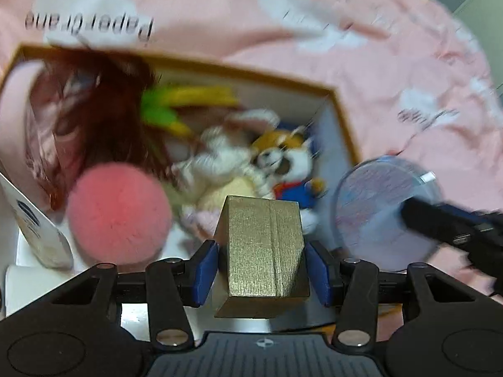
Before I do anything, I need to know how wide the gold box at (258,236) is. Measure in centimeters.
3.7cm

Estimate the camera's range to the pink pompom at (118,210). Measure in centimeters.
20.1cm

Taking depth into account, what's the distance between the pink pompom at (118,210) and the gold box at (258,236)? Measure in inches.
4.7in

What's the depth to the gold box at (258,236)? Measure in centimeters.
13.6cm

